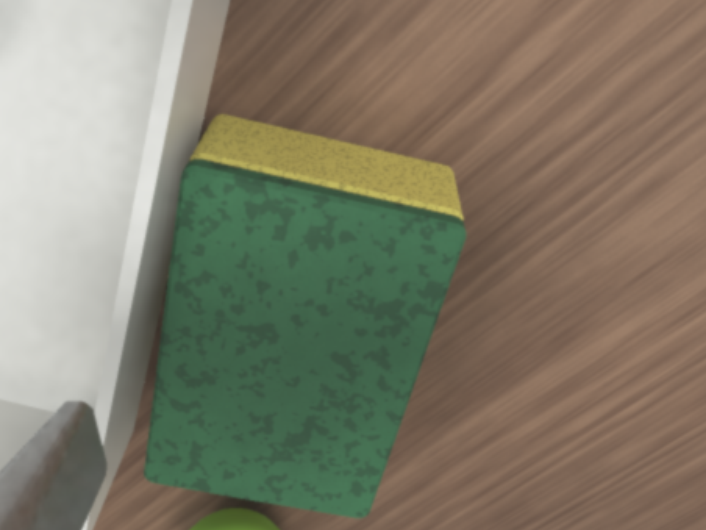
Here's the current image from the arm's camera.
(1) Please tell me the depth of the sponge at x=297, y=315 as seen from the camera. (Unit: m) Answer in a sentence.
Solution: The camera sees the sponge at x=297, y=315 at a depth of 0.175 m.
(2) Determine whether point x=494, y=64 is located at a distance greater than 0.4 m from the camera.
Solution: no
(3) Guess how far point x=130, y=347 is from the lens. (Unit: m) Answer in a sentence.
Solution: The depth of point x=130, y=347 is 0.178 m.
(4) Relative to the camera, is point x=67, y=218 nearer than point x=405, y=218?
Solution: no
